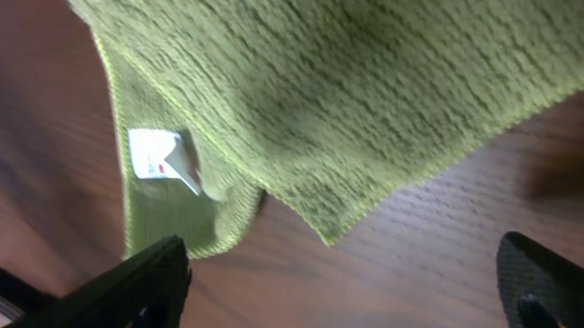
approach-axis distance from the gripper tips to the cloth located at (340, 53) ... 26 millimeters
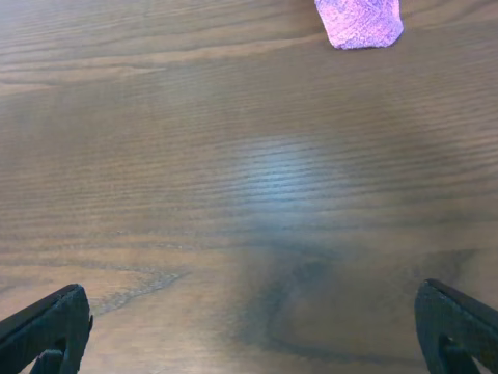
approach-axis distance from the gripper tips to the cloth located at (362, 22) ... 207 millimeters
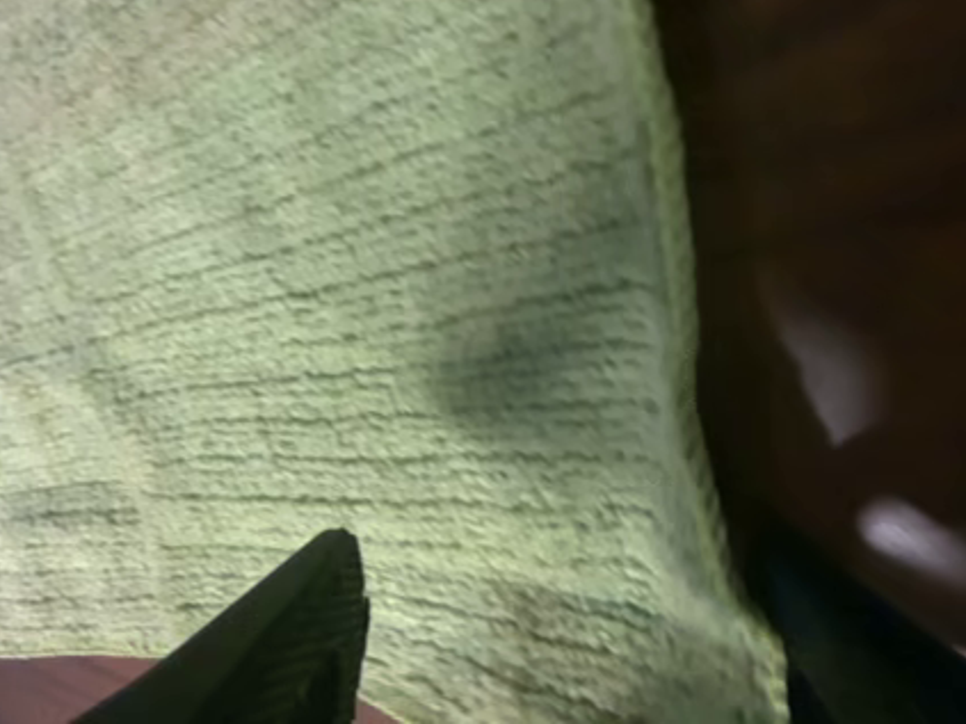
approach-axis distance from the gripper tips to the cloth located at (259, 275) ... 43 millimeters
